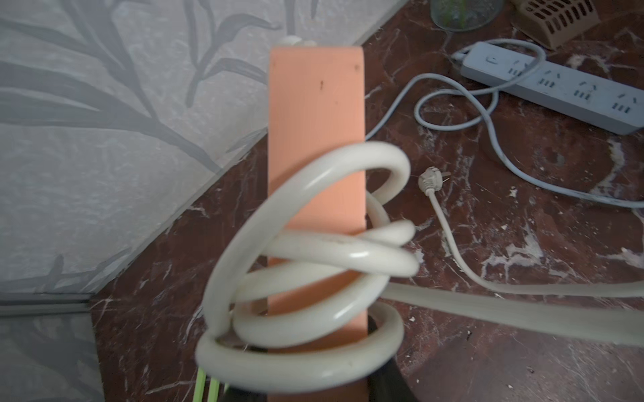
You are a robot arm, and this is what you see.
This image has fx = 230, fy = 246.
- What depth does the camera see the point at (292,30) at?
- Approximately 42.8 cm.
- Could you work out the distance between the point at (54,177) and the point at (225,80)?
- That's roughly 29.2 cm.
- Give the depth of the point at (289,151) relative to the camera.
- It's roughly 6.8 cm from the lens.
